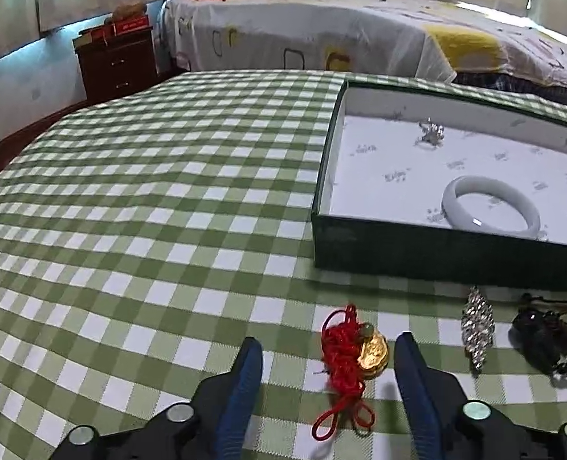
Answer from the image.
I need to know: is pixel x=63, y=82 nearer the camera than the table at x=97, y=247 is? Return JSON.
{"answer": false}

